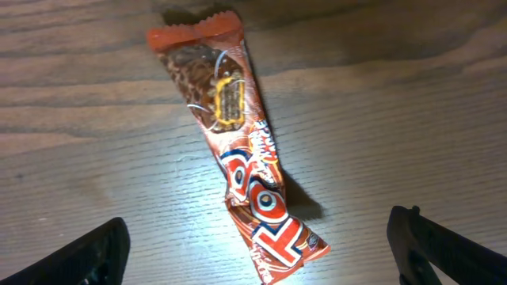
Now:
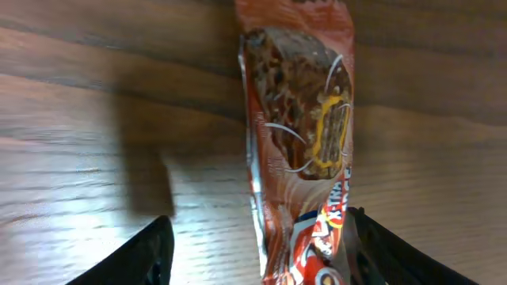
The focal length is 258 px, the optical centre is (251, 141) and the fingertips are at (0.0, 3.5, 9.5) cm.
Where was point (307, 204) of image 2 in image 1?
[222, 149]
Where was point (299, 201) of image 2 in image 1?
[217, 147]
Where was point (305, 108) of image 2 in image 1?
[203, 91]
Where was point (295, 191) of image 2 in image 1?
[214, 142]
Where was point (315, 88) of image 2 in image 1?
[207, 77]
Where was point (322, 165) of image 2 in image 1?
[226, 123]
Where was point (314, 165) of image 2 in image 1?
[220, 123]
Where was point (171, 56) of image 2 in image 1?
[138, 77]
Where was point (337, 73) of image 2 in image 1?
[223, 63]
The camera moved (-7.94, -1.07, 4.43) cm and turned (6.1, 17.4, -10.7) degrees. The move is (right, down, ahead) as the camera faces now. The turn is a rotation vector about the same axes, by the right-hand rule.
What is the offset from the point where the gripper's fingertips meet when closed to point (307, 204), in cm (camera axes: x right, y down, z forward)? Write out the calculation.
In image 1: (222, 149)
Lens distortion: small
Corrected for the turn = (222, 149) rotated by (-6.1, -17.4, 10.7) degrees = (133, 165)
Parallax in x = 133 - 307 = -174 px
Pixels from centre = 133 - 251 = -118 px
Depth = (focal length * move right - pixels from centre * move ahead) / parallax = (258 * (-7.94) - (-118) * 4.43) / (-174) = (-2048.52 - (-522.74)) / (-174) = -1525.78 / (-174) = 8.8 cm
Right of the camera = (x - centre x) * depth / focal length = (307 - 251) * 8.8 / 258 = 1.9 cm
Down from the camera = (y - centre y) * depth / focal length = (204 - 141) * 8.8 / 258 = 2.1 cm
From the fingertips = (right, down, depth) - fingertips = (1.9, 2.1, 8.8) - (0.0, 3.5, 9.5) = (1.9, -1.4, -0.7) cm
Between the fingers? maybe
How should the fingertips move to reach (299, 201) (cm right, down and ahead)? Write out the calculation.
In image 1: (217, 147)
Lens distortion: small
Corrected for the turn = (217, 147) rotated by (-6.1, -17.4, 10.7) degrees = (128, 162)
Parallax in x = 128 - 299 = -171 px
Pixels from centre = 128 - 251 = -123 px
Depth = (focal length * move right - pixels from centre * move ahead) / parallax = (258 * (-7.94) - (-123) * 4.43) / (-171) = (-2048.52 - (-544.89)) / (-171) = -1503.63 / (-171) = 8.8 cm
Right of the camera = (x - centre x) * depth / focal length = (299 - 251) * 8.8 / 258 = 1.6 cm
Down from the camera = (y - centre y) * depth / focal length = (201 - 141) * 8.8 / 258 = 2.0 cm
From the fingertips = (right, down, depth) - fingertips = (1.6, 2.0, 8.8) - (0.0, 3.5, 9.5) = (1.6, -1.5, -0.7) cm
Between the fingers? maybe
